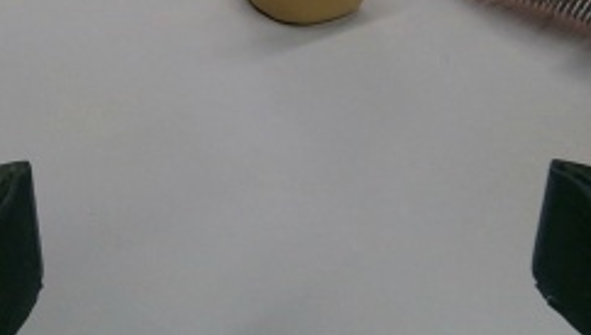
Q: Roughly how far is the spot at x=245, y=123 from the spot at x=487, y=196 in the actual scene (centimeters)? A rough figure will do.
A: 11 cm.
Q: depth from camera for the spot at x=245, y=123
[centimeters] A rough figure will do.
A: 25 cm.
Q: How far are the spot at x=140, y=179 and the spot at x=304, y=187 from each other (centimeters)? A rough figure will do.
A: 7 cm.
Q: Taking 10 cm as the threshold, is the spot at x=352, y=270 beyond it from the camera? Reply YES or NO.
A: YES.
